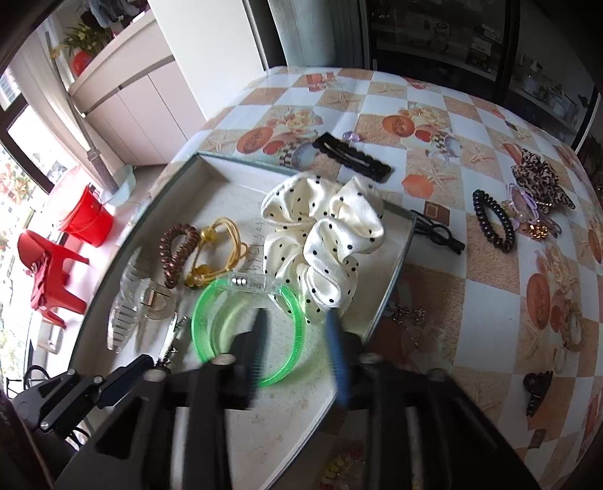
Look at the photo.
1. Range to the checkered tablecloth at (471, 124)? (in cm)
About 21.5cm.
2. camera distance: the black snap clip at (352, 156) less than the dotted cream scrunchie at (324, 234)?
No.
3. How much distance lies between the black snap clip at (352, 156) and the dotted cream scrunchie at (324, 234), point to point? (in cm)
About 13.3cm.
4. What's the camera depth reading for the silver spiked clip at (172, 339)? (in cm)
About 15.5cm.
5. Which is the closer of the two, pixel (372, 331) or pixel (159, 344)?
Pixel (372, 331).
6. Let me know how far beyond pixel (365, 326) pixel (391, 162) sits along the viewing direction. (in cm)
About 6.7cm.
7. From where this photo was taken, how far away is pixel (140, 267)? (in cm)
About 17.0cm.
